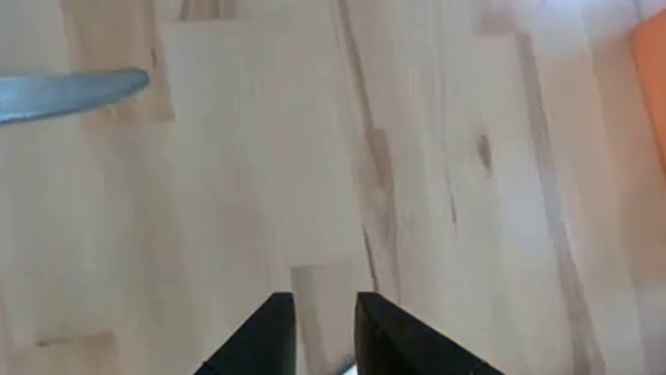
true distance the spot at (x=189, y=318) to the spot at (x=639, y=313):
28.1 cm
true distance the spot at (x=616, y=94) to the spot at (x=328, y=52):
19.7 cm
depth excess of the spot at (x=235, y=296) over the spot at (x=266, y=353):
19.3 cm
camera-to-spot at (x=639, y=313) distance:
36.6 cm
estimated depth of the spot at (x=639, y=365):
36.1 cm
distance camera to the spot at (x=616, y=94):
37.9 cm
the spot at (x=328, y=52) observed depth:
30.5 cm
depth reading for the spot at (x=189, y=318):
25.9 cm
